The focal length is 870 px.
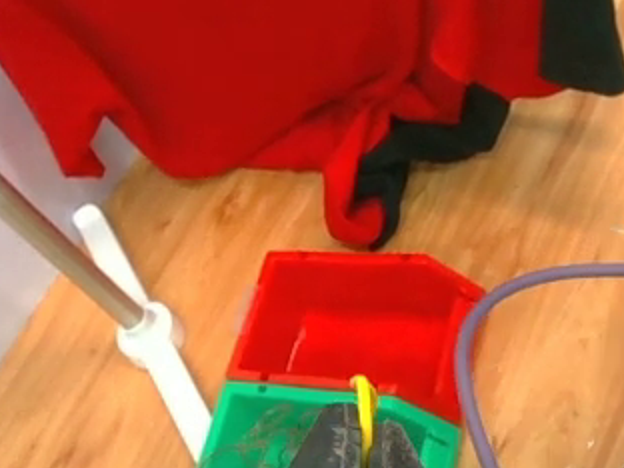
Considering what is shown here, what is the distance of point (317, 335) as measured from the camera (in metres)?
0.758

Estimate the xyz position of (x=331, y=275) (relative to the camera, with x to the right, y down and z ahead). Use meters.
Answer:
(0.017, 0.035, 0.721)

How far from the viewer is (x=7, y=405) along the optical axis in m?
0.840

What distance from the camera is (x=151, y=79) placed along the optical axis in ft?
2.490

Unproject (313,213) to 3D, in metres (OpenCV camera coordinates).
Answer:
(0.003, -0.019, 0.843)

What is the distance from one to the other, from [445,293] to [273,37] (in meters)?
0.245

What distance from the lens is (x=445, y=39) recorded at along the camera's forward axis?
659mm

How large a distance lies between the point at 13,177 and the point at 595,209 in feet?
1.774

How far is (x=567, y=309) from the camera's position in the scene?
69.2 cm

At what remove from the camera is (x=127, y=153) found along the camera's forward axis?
961 millimetres

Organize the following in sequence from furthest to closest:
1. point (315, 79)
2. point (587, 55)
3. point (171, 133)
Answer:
point (171, 133)
point (315, 79)
point (587, 55)

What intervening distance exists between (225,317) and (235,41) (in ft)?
0.822

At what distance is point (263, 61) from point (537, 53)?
0.225m

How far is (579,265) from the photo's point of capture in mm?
707

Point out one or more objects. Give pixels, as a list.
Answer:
- yellow strand (363, 395)

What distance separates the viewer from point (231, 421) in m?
0.657

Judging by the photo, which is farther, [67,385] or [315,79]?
[67,385]

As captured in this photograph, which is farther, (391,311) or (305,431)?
(391,311)
